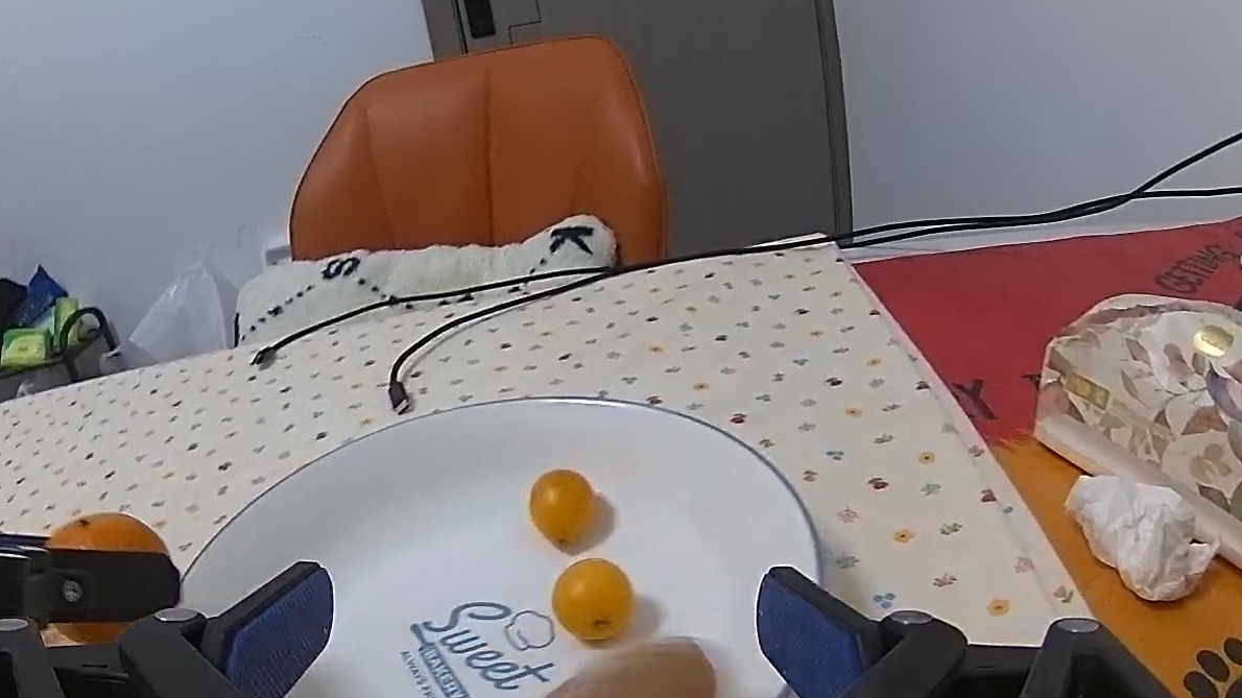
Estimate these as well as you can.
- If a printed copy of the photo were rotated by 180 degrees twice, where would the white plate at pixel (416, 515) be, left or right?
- left
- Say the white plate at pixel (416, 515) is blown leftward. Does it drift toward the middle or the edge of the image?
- the edge
